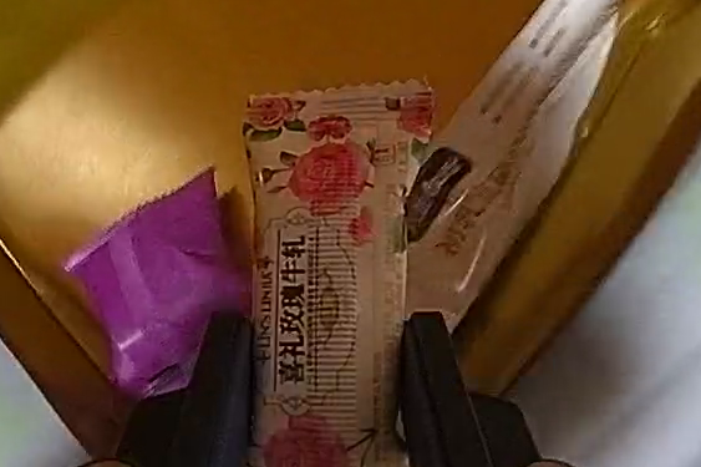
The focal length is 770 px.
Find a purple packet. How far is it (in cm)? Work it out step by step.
Position in the image: (155, 274)
Edge pixels: (98, 318), (235, 261)
Apparent size = √((235 - 98)² + (318 - 261)²) = 148 px
Real size ≈ 4.1 cm
Depth = focal length × real size / apparent size = 770 × 4.1 / 148 = 21.3 cm
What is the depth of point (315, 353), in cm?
11.2
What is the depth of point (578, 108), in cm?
21.0
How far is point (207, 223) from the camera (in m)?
0.213
